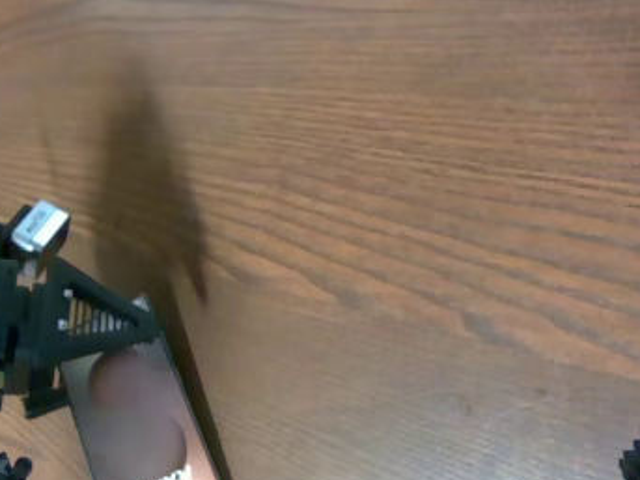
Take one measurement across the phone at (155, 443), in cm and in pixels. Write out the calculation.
Physical span ~ 7.4 cm
Edge pixels: (89, 464), (201, 429)
Apparent span = sqrt((201 - 89)**2 + (464 - 429)**2) = 117 px
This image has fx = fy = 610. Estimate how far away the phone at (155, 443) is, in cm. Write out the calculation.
Distance = focal length * physical span / apparent span = 610 * 7.4 / 117 = 38.6 cm
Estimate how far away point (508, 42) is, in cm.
33.9
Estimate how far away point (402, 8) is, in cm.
38.4
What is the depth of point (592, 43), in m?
0.313
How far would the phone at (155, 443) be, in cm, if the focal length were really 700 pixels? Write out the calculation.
Distance = focal length * physical span / apparent span = 700 * 7.4 / 117 = 44.3 cm
